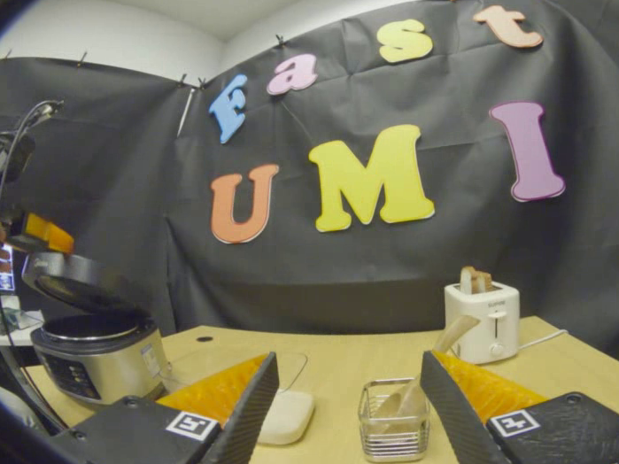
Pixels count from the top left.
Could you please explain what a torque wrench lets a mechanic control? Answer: It lets a mechanic control how much turning force is applied when tightening a bolt or nut.
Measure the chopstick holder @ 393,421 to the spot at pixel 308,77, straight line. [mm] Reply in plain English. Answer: Straight line: 1211 mm.
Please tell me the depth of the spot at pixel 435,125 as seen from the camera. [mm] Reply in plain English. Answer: Looks like 706 mm.
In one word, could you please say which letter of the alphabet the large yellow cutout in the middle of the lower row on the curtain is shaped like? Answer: M
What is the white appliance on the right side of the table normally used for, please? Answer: Toasting bread
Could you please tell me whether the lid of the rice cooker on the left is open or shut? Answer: It is open.
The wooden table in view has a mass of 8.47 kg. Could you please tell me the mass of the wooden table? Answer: The wooden table has a mass of 8.47 kg.
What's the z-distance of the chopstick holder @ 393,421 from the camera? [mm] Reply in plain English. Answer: Maybe 232 mm.
